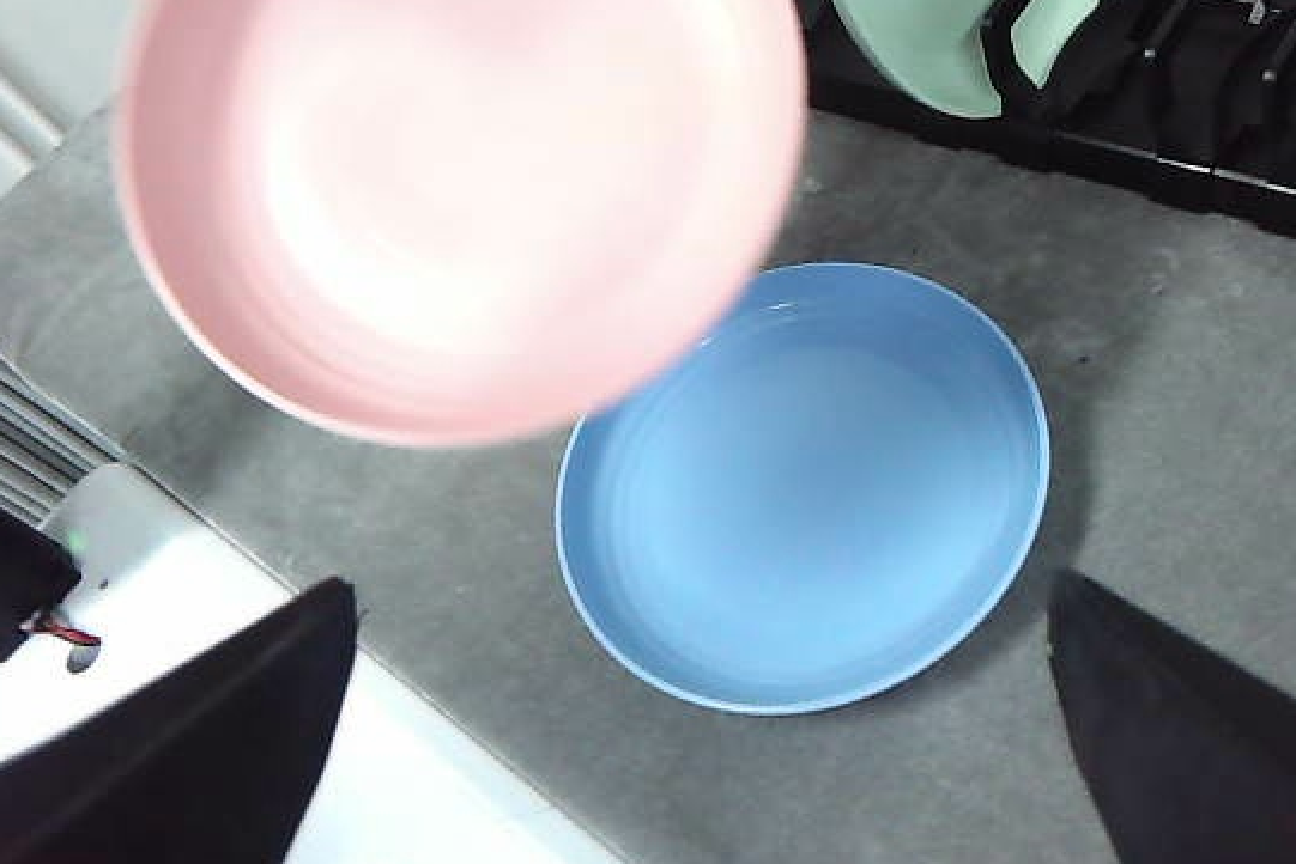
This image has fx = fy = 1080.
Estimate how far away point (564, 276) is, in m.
0.332
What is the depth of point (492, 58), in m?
0.343
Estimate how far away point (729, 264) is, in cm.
31.7
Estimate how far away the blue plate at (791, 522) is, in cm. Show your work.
Actual size ≈ 19.2 cm
Edge pixels: (619, 657), (1005, 339)
Size in pixels = sqrt((1005 - 619)^2 + (657 - 339)^2) = 500 px
Depth = focal length * actual size / size in pixels = 1080 * 19.2 / 500 = 41.5 cm
